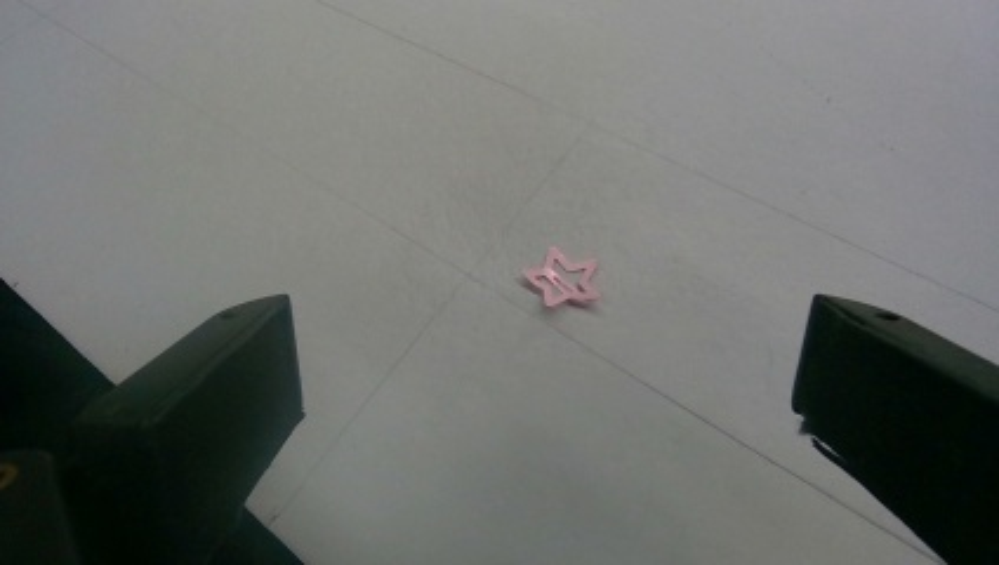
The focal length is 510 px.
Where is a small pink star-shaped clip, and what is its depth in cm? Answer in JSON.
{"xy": [559, 290], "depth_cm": 19.6}
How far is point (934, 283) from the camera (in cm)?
19.0
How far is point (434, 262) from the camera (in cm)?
20.4
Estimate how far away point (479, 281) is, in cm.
20.0
